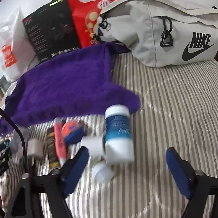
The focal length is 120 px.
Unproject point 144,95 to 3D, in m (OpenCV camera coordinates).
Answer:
(0.065, -0.025, 0.206)

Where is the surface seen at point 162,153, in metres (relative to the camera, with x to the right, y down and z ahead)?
(0.072, 0.062, 0.138)

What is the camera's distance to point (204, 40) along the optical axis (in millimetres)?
173

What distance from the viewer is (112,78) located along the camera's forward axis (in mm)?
251

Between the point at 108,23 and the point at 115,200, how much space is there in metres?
0.330

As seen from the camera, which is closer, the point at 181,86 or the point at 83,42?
the point at 181,86

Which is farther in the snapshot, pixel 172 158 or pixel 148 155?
pixel 148 155

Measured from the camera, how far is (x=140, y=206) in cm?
10.4

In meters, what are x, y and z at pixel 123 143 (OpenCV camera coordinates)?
(0.017, 0.040, 0.129)

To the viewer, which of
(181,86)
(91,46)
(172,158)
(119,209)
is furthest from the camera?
(91,46)

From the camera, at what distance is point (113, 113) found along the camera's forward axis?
15.3 centimetres

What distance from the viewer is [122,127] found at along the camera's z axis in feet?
0.464

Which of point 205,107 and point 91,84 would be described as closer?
point 205,107

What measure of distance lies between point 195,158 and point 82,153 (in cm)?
15.3

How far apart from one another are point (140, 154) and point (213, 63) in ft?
1.174

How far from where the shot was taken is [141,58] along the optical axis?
0.801ft

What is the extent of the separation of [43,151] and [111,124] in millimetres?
145

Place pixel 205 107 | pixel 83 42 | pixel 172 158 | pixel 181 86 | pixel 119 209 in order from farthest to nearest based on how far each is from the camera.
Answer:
pixel 83 42
pixel 181 86
pixel 205 107
pixel 119 209
pixel 172 158

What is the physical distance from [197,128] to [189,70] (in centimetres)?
16.1

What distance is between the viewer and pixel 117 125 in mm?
143

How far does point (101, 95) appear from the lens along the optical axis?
0.172 metres

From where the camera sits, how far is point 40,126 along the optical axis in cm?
21.6

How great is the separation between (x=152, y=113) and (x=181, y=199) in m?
0.143
